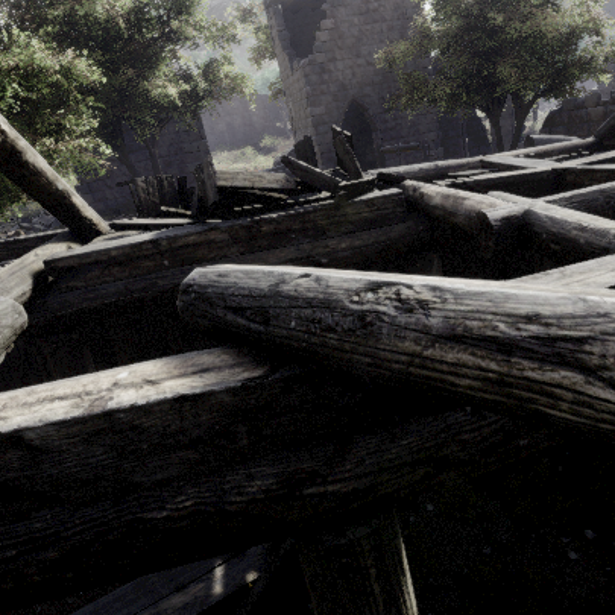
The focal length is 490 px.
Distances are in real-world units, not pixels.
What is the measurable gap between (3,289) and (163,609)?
3.82 meters

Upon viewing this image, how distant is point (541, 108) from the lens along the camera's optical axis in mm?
72152

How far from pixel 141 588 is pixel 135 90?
12.4 metres

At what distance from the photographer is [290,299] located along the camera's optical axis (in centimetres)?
212

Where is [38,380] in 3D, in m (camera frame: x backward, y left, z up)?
(-9.02, 4.60, -1.22)

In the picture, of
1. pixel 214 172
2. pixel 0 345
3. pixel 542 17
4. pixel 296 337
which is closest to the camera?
pixel 296 337

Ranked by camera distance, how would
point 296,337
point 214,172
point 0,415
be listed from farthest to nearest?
1. point 214,172
2. point 0,415
3. point 296,337

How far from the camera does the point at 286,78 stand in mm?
24455

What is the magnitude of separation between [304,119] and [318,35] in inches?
151

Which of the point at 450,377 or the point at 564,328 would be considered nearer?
the point at 564,328

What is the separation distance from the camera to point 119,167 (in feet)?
67.1

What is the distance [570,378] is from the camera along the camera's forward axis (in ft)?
4.01

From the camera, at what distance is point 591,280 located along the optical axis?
2.42 metres

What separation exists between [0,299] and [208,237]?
2228 millimetres

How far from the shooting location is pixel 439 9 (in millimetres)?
15251

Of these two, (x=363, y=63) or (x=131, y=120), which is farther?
(x=363, y=63)

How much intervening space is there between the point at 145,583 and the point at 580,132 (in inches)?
621

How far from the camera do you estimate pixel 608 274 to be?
245 cm

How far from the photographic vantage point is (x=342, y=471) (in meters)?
2.28

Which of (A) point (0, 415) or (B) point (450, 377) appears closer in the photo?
(B) point (450, 377)

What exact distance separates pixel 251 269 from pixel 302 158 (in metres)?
6.48

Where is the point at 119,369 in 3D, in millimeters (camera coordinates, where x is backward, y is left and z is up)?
(-2471, 896, -291)

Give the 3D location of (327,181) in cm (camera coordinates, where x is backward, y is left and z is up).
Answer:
(-616, -27, 163)
